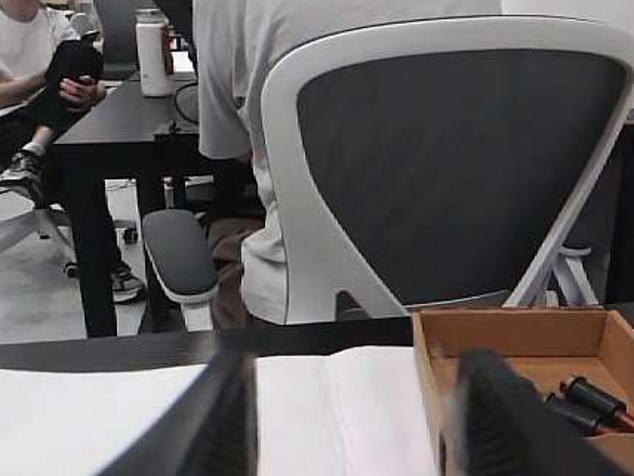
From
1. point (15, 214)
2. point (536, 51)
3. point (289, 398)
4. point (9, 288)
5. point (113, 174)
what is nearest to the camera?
point (289, 398)

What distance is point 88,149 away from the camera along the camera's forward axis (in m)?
1.319

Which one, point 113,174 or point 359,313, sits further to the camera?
point 113,174

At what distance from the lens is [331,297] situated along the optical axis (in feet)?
2.671

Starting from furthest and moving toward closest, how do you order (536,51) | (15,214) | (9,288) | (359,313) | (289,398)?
(15,214)
(9,288)
(359,313)
(536,51)
(289,398)

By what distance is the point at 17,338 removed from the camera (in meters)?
2.195

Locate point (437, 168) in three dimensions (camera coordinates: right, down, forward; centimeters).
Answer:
(12.5, -7.2, 75.1)

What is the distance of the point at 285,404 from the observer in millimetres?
517

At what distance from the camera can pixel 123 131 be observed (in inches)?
55.00

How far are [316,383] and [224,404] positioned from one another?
1.483 feet

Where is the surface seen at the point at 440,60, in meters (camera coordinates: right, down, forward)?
(0.118, -0.170, 0.688)

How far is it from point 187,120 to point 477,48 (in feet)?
2.820

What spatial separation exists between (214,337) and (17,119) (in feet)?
5.768

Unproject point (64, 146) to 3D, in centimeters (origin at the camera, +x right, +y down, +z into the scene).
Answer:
(-44.9, -16.4, 132.1)

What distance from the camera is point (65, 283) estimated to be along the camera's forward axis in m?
2.554

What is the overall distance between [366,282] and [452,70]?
0.245 meters

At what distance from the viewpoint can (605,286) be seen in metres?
1.618

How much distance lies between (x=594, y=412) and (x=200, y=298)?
23.70 inches

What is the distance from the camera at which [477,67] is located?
702 millimetres

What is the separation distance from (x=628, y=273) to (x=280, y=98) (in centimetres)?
118.5

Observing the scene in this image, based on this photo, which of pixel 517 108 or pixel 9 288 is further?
pixel 9 288

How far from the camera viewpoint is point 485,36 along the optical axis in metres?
0.680

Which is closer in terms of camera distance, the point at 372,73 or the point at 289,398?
the point at 289,398
